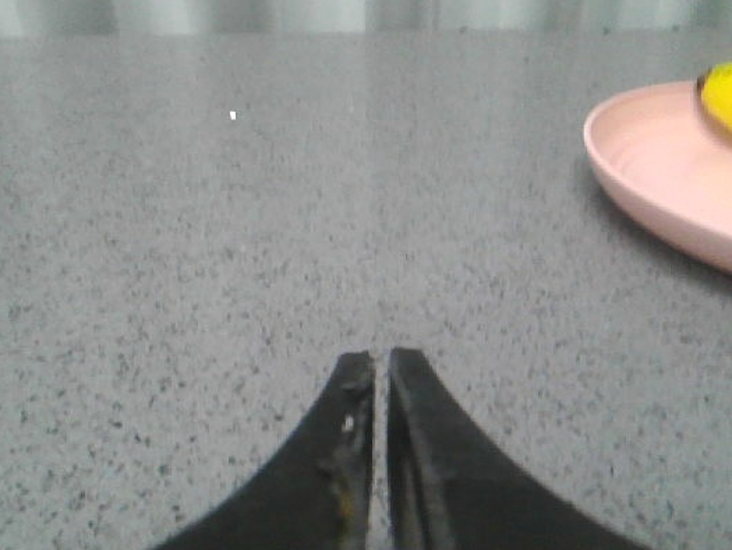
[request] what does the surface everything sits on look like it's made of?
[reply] Stone, like granite
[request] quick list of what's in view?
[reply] Pink dish, yellow item, grey speckled surface, dark gripper fingers
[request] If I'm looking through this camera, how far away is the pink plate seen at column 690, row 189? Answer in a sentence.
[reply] The distance between the lens and the pink plate seen at column 690, row 189 is 0.321 m.
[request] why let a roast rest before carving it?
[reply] Resting helps the meat hold on to its juices when it's cut.
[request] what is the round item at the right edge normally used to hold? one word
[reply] Food
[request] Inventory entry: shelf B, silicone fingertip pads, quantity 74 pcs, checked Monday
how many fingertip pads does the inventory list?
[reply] 74 pcs
